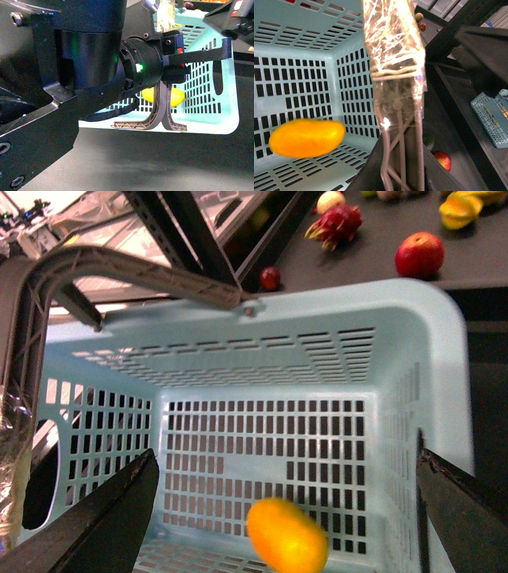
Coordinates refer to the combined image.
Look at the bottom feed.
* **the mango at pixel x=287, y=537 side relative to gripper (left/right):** right
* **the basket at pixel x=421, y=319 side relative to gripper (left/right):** right
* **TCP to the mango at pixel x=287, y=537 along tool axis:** 13.0 cm
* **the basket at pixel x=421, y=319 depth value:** 18.2 cm
